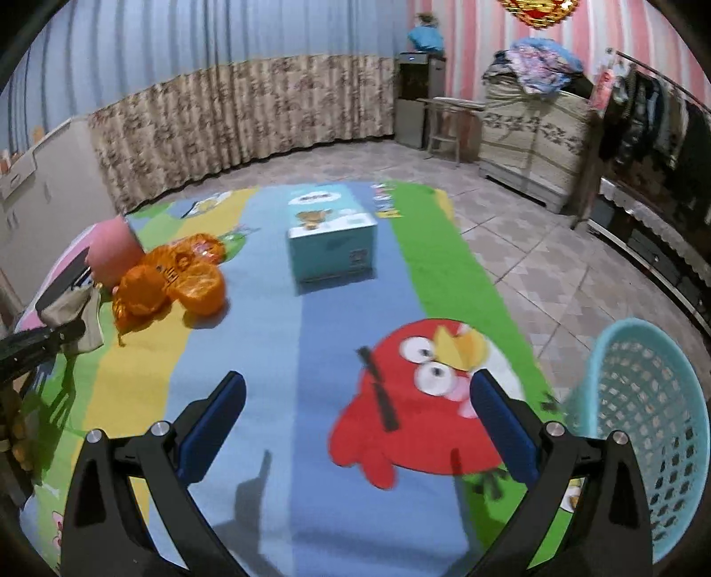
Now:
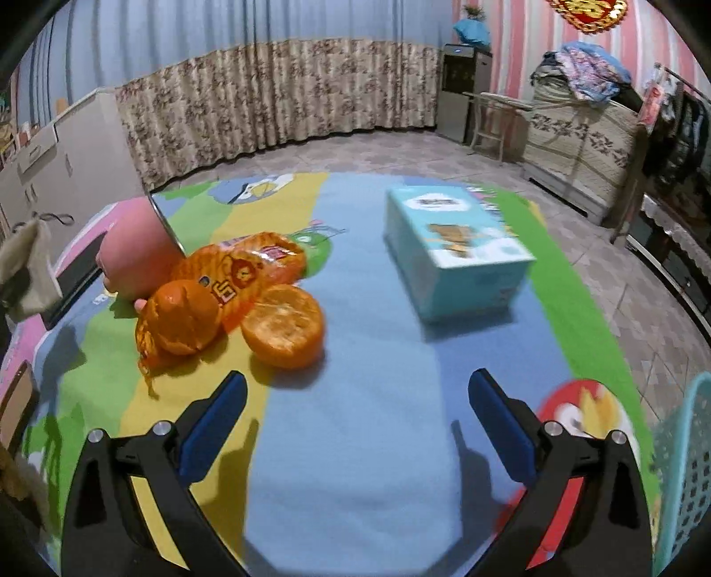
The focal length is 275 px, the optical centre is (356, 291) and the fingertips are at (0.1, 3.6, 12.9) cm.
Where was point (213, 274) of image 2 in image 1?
[164, 263]
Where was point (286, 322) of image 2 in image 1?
[200, 283]
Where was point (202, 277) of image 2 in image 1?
[157, 266]
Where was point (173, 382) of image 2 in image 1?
[135, 334]
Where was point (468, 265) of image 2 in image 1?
[311, 234]
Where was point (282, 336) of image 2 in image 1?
[196, 291]
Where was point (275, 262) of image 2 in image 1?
[204, 252]
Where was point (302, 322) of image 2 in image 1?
[210, 282]
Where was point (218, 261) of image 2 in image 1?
[167, 255]
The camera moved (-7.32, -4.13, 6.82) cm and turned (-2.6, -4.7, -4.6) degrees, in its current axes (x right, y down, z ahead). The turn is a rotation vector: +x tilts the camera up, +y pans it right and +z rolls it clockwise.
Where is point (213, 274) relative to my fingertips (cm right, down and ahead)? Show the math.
In image 1: (164, 263)
Lens distortion: too large to triangulate
Depth ~ 17.2 cm
Right of the camera ~ -9.9 cm
Down from the camera ~ -1.2 cm
Offset = (right, down, depth) - fingertips = (-9.9, -1.2, 17.2) - (0.1, 3.6, 12.9) = (-10.0, -4.8, 4.3) cm
If I closed now, would that point be between the fingertips? no
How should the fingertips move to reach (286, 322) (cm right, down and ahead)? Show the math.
In image 1: (200, 283)
Lens distortion: too large to triangulate
Depth ~ 13.8 cm
Right of the camera = (x - centre x) * depth / focal length = (286 - 356) * 13.8 / 275 = -3.5 cm
Down from the camera = (y - centre y) * depth / focal length = (322 - 291) * 13.8 / 275 = 1.6 cm
Offset = (right, down, depth) - fingertips = (-3.5, 1.6, 13.8) - (0.1, 3.6, 12.9) = (-3.6, -2.0, 0.9) cm
If I closed now, would that point be between the fingertips? maybe
